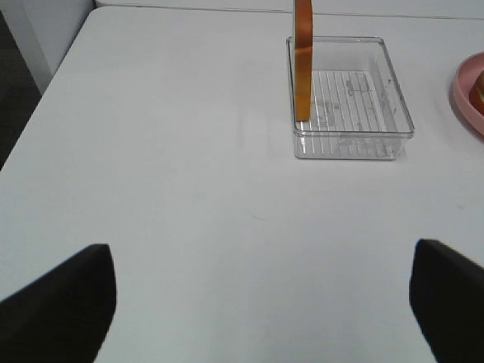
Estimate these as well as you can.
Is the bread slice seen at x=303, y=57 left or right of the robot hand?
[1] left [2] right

[2]

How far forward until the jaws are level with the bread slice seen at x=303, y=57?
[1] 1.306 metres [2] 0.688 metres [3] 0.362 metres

[3]

